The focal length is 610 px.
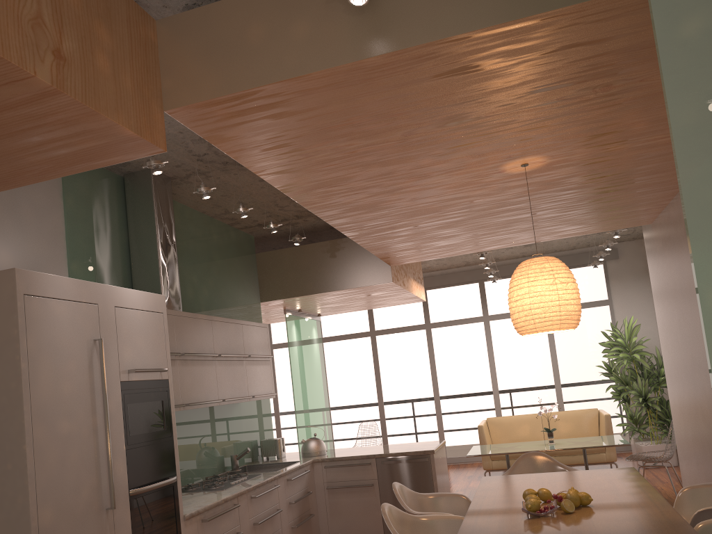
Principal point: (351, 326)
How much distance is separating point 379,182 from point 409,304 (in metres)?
7.33

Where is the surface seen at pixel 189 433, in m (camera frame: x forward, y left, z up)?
(5.26, 1.39, -0.92)

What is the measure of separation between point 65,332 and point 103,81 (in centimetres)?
134

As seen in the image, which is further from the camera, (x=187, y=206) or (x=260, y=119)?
(x=187, y=206)

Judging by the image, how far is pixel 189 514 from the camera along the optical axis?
3832 mm

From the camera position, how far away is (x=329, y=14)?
2357 mm

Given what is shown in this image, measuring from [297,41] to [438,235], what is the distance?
3168mm

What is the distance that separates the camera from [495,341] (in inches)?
416

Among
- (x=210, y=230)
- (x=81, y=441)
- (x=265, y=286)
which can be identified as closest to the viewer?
(x=81, y=441)

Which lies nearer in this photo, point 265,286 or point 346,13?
point 346,13

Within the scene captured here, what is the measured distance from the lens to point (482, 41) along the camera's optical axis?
2.27 m

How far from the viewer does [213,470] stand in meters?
5.55

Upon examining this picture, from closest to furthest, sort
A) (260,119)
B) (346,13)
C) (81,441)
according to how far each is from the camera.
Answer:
(346,13) < (260,119) < (81,441)

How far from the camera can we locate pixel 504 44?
2.31m

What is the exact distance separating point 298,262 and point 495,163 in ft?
11.8

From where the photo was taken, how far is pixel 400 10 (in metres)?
2.28

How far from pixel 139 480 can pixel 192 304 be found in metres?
2.42

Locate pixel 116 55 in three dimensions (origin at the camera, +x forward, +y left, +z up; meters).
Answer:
(2.27, 0.87, 1.01)

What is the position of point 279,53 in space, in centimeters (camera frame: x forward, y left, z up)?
(241, 28, 107)

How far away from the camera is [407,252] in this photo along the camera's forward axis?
596cm

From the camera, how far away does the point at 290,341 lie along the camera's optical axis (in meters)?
7.87

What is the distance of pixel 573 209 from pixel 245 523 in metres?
3.57
